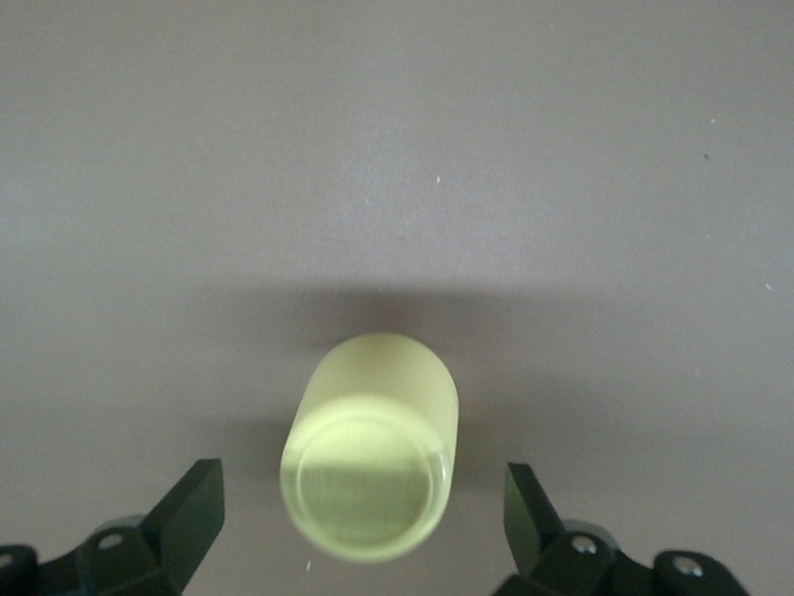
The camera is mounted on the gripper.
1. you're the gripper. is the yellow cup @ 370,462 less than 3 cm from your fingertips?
Yes.
